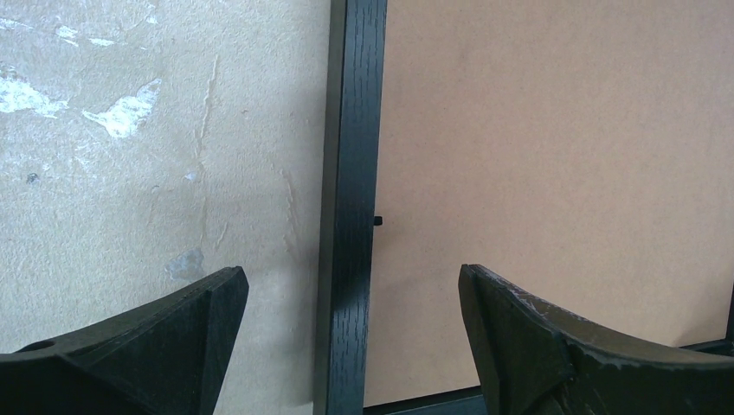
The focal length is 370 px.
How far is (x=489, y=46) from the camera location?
19.3 centimetres

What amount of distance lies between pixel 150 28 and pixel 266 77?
4.8cm

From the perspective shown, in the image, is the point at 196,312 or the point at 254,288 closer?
the point at 196,312

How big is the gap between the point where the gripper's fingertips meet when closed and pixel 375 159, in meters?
0.050

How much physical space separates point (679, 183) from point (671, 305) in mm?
98

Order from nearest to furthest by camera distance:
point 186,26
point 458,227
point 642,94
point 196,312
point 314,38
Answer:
point 196,312, point 186,26, point 314,38, point 458,227, point 642,94

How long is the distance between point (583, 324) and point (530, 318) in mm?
12

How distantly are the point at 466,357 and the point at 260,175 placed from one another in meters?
0.154

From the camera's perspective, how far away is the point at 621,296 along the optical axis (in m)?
0.266

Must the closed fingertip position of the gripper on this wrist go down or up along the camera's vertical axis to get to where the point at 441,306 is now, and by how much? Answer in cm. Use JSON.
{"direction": "down", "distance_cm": 2.8}

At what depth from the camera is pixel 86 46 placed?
0.142m

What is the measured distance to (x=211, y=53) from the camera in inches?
6.31

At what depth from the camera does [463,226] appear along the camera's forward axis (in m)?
0.203

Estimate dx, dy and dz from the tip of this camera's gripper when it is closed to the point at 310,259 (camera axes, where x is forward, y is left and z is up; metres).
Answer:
(0.044, 0.024, 0.000)

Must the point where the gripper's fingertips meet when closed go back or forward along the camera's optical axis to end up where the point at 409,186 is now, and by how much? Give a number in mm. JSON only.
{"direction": "forward", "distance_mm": 41}

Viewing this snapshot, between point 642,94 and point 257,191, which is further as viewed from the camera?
point 642,94

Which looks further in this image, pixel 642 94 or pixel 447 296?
pixel 642 94

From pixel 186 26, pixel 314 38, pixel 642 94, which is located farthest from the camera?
pixel 642 94

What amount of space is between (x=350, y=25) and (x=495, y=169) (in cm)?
10.8

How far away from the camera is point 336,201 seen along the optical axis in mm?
159

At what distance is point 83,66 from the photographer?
0.467 feet

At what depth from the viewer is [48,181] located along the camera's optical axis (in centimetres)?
14.3

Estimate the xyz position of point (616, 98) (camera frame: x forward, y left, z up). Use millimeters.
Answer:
(232, -154, 71)

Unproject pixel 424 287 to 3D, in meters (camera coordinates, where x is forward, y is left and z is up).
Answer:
(0.200, -0.028, -0.041)

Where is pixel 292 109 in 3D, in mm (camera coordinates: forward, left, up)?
(178, 39, 49)

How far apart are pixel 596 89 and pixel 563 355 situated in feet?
0.681

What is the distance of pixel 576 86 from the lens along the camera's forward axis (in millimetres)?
218
